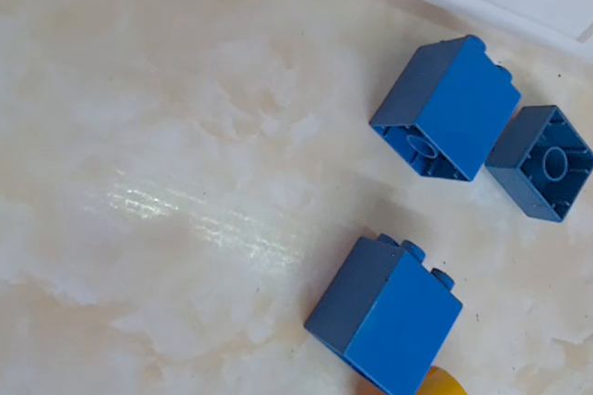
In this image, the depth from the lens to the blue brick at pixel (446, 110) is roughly 214 millimetres.
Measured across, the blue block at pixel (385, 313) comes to 42 millimetres.
